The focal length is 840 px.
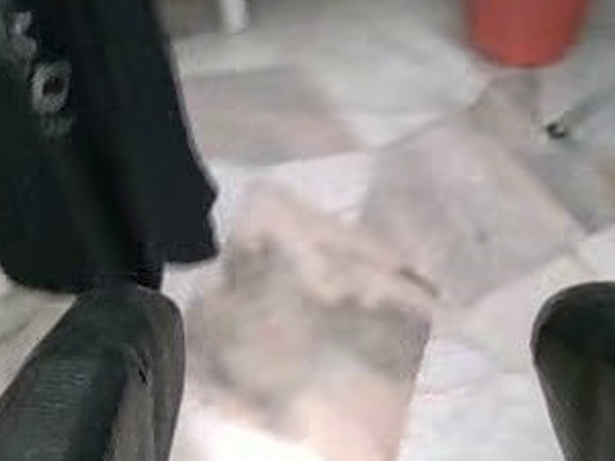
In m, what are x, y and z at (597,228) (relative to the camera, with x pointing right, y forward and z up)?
(0.394, 1.118, 0.003)

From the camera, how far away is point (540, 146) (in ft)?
4.066

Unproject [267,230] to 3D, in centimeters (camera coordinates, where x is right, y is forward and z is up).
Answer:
(-5.2, 113.6, 0.0)

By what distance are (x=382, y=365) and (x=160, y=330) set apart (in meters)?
0.909

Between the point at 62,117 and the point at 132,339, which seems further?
the point at 62,117

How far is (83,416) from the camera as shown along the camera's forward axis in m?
0.066

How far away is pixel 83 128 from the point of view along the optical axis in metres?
0.597

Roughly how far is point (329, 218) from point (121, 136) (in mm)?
621

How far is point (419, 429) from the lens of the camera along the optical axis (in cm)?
91.8

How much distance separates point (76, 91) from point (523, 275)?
67.5 centimetres

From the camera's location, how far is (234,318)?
3.388 feet

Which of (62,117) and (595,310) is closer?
(595,310)

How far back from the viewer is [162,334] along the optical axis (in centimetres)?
8.8

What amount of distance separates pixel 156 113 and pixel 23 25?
0.345ft

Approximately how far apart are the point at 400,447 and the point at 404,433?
0.018 meters

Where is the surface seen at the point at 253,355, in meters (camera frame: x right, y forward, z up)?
(-0.063, 0.992, -0.150)

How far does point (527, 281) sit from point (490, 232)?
0.310 ft

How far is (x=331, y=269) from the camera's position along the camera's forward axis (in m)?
1.084

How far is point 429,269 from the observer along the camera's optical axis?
107.8 centimetres

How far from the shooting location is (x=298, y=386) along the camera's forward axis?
0.961 m
